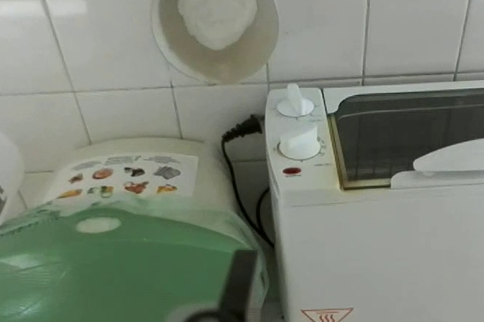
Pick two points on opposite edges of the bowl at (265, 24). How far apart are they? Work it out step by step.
Actual size ≈ 12.3 cm
Edge pixels: (151, 20), (278, 20)
Size in pixels = 278 - 151 = 127 px
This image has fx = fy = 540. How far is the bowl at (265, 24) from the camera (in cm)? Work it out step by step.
Distance from the camera = focal length · actual size / size in pixels = 540 · 12.3 / 127 = 52.3 cm
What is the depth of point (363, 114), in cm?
56.5
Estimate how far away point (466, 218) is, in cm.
50.2
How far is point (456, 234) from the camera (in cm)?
51.4
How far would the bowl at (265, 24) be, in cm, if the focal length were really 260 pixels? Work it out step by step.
Distance from the camera = focal length · actual size / size in pixels = 260 · 12.3 / 127 = 25.2 cm
